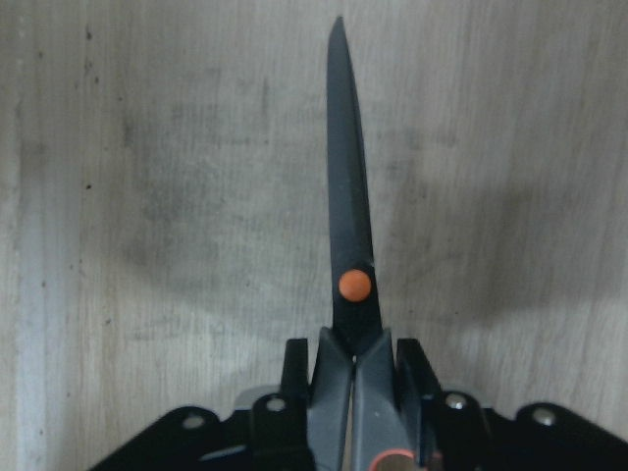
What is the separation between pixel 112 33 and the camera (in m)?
0.158

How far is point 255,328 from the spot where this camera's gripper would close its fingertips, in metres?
0.043

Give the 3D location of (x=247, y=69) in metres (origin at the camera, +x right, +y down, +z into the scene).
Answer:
(-0.025, -0.059, 0.161)

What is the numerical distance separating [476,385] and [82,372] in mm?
149

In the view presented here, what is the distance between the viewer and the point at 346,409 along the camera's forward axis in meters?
0.141

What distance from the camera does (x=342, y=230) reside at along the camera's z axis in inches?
5.59

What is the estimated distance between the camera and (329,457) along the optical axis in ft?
0.467

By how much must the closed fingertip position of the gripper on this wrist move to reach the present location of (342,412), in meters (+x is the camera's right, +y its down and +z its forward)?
(-0.004, -0.003, -0.020)

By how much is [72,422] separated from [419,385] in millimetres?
130

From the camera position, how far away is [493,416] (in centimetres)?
11.8

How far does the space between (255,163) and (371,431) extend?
9.8 centimetres

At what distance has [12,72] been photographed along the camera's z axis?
124mm

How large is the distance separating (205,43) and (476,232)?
0.119 meters

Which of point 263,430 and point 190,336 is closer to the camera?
point 263,430

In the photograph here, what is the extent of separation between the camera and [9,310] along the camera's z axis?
0.132m

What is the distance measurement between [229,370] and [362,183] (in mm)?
87

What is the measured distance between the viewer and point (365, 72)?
16.2 centimetres

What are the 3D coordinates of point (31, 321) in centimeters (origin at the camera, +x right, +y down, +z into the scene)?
(-8.8, 2.7, 13.9)

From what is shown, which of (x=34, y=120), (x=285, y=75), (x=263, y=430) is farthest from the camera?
(x=285, y=75)

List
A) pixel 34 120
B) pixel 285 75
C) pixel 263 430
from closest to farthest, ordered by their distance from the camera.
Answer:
pixel 263 430 → pixel 34 120 → pixel 285 75

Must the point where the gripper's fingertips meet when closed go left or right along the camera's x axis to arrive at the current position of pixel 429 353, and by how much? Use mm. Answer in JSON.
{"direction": "right", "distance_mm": 30}

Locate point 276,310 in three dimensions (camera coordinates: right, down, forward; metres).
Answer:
(-0.016, 0.028, 0.169)

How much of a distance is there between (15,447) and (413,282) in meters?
0.141

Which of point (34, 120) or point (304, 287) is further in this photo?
point (304, 287)

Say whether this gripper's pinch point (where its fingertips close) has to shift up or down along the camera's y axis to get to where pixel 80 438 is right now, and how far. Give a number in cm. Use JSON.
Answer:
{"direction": "down", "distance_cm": 1.9}

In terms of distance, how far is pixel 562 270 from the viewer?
0.171 meters

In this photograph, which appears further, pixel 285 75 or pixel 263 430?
pixel 285 75
